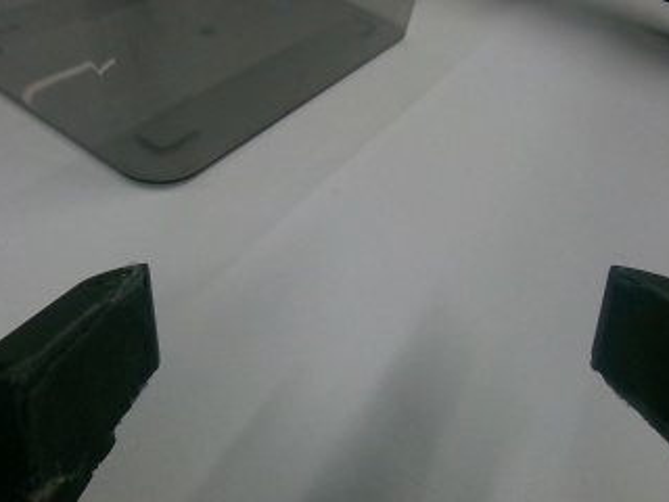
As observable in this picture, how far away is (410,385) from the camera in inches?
5.80

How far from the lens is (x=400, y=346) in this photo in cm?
15.6

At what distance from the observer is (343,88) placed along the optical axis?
25.3 centimetres

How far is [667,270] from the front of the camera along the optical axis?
0.204 metres

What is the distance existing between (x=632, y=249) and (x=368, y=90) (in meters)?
0.156

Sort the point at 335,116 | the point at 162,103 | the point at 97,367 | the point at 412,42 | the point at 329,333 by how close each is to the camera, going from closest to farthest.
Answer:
the point at 97,367
the point at 329,333
the point at 162,103
the point at 335,116
the point at 412,42

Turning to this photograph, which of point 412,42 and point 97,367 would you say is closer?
point 97,367

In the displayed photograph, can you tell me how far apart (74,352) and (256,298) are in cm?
9.7

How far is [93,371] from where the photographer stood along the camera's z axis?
6.6cm

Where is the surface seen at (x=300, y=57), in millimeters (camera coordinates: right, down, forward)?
(-20, -110, 257)

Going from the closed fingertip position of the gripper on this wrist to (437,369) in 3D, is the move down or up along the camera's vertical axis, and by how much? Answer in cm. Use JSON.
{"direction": "down", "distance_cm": 3.3}

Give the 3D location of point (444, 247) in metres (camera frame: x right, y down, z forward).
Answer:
(0.046, -0.001, 0.189)

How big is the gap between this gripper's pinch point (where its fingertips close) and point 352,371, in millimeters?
48

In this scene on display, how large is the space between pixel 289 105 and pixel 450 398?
0.160m

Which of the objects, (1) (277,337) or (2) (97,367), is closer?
(2) (97,367)

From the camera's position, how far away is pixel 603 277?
0.195m

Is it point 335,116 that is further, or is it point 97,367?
point 335,116

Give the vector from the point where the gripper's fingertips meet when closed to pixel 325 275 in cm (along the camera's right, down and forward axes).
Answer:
(-1.4, 0.3, 5.7)

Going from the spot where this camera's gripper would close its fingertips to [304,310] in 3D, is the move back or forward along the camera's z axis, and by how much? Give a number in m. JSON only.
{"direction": "forward", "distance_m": 0.046}

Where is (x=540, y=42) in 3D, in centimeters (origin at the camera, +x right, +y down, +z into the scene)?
(15.6, -15.8, 34.2)

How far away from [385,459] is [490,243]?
10.4 centimetres

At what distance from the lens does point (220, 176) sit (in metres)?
0.192

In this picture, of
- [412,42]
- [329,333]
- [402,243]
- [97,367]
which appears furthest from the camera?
[412,42]

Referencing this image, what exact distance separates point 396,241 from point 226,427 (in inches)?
3.82

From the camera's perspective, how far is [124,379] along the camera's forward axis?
0.075m

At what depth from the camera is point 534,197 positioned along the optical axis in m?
0.220

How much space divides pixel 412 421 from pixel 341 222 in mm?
83
